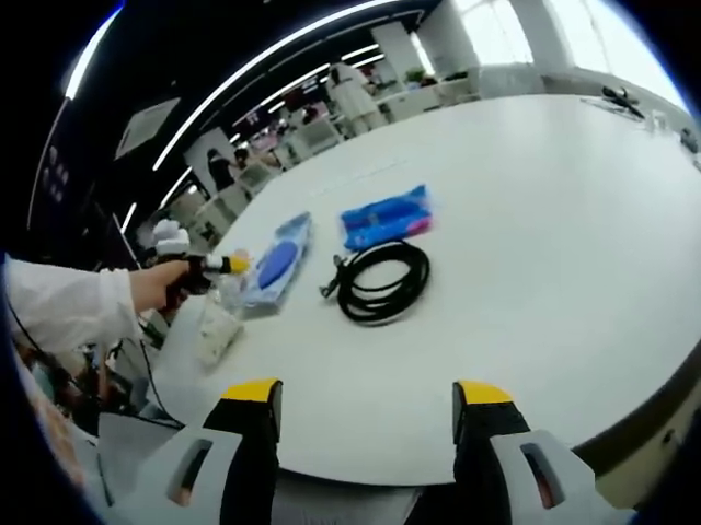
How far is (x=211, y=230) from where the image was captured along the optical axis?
3.79 metres

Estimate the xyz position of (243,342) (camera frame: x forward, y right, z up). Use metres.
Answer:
(0.302, -0.175, -0.103)

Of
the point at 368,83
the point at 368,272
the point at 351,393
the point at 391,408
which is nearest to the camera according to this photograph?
the point at 391,408

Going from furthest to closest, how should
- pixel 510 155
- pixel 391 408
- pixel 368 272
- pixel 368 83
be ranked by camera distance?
1. pixel 368 83
2. pixel 510 155
3. pixel 368 272
4. pixel 391 408

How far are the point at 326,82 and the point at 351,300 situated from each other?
2.98 metres

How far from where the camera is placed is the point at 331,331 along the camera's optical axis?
0.25 m

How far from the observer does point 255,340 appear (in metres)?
0.29

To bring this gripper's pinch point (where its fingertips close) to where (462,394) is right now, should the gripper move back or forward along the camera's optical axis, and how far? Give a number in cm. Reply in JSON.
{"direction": "back", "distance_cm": 4.2}

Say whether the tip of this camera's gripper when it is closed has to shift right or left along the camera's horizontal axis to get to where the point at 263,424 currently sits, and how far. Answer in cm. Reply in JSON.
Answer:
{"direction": "left", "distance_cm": 4.8}

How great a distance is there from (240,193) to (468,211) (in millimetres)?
3696

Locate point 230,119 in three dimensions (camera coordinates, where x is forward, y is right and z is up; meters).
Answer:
(3.910, -3.084, 3.626)

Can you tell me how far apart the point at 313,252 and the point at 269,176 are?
8.783 feet

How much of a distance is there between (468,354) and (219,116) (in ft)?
20.46

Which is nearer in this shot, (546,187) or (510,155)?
(546,187)

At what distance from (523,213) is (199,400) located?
0.53m

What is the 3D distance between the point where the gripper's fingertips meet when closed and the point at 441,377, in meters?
0.07

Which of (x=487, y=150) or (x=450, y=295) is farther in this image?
(x=487, y=150)

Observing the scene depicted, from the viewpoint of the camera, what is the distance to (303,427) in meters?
0.18

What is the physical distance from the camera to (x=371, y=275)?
28.2 centimetres

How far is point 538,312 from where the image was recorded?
15.7 centimetres

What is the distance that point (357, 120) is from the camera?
2349 millimetres

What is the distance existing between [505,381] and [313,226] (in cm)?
41.4

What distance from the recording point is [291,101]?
2.52 m

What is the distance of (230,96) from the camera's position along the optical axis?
11.238ft

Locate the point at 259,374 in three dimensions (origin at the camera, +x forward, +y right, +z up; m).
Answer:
(0.247, -0.127, -0.125)

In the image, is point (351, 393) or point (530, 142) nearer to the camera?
point (351, 393)

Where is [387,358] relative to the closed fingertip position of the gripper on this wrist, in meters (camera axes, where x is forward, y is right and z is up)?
(0.071, 0.012, -0.021)
